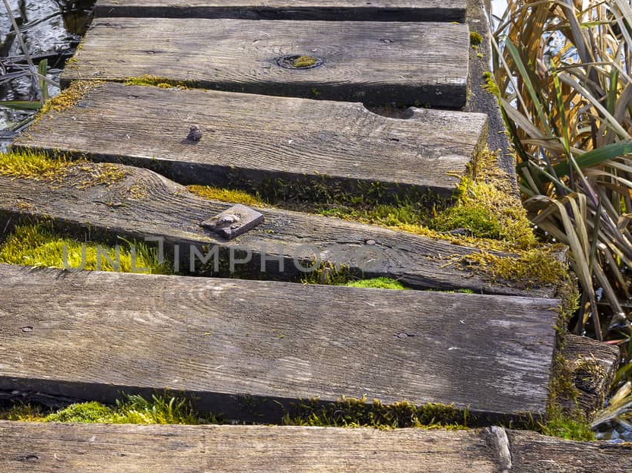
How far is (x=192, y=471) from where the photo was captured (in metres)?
1.59

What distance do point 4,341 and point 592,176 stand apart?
82.9 inches

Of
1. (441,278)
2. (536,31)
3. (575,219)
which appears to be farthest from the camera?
(536,31)

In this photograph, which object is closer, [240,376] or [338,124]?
[240,376]

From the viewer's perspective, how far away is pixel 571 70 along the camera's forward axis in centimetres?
329

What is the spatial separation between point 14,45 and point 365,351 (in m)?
3.33

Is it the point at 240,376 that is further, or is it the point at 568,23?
the point at 568,23

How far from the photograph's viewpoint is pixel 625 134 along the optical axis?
3.04 meters

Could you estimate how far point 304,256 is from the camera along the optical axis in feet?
6.90

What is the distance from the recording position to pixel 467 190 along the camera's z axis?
7.60 feet

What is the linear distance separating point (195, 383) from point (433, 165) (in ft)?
3.00

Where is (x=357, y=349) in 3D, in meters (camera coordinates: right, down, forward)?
(0.08, 0.22, 1.84)

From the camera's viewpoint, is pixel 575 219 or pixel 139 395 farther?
pixel 575 219

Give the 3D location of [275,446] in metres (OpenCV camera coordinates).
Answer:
(-0.07, 0.36, 1.64)

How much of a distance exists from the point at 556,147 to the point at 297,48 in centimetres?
91

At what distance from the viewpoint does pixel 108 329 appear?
73.3 inches

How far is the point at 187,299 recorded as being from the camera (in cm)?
196

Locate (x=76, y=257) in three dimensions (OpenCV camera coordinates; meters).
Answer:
(-0.54, 0.05, 2.12)

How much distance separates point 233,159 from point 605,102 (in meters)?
1.51

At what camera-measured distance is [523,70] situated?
3146 millimetres

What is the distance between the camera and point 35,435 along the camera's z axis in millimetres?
1638

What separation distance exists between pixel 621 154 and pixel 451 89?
0.55 meters

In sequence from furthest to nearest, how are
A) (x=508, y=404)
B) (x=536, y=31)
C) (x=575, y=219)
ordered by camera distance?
(x=536, y=31), (x=575, y=219), (x=508, y=404)
